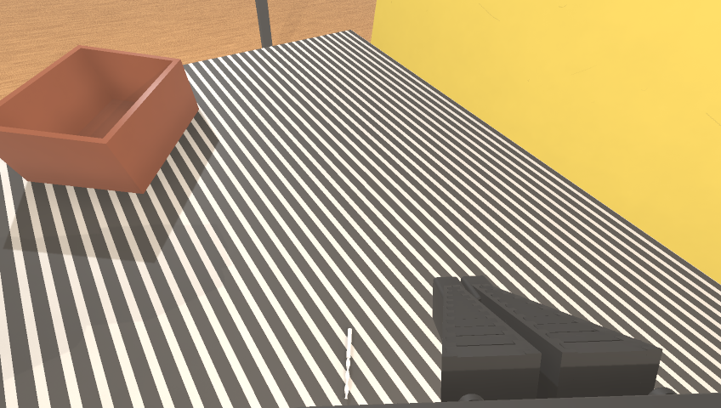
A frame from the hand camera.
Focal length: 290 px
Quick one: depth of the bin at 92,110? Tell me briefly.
The camera depth at the bin at 92,110 is 40.4 cm.
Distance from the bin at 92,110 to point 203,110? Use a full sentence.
The real-world distance between point 203,110 and the bin at 92,110 is approximately 13.9 cm.
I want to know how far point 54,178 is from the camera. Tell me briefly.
Point 54,178 has a depth from the camera of 33.2 cm.
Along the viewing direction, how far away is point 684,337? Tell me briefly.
The camera's distance to point 684,337 comes out to 31.8 cm.
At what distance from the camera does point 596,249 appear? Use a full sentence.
In this image, the depth of point 596,249 is roughly 37.8 cm.
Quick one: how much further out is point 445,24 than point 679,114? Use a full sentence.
The depth gap between point 679,114 and the farther point 445,24 is 19.9 cm.
